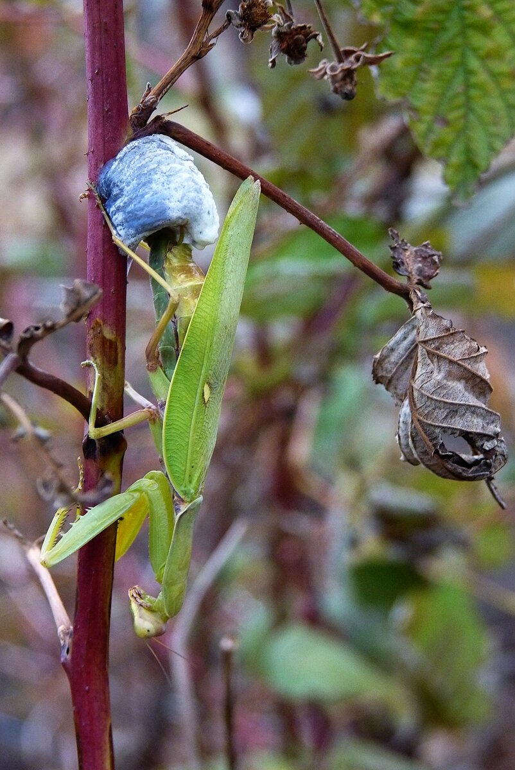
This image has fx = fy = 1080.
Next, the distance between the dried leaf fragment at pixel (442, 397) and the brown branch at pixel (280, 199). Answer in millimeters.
roughly 40 mm
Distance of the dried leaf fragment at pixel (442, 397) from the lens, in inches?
roughly 6.5 in
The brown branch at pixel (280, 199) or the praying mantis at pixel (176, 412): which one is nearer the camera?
the brown branch
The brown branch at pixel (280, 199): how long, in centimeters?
roughly 4.3 cm
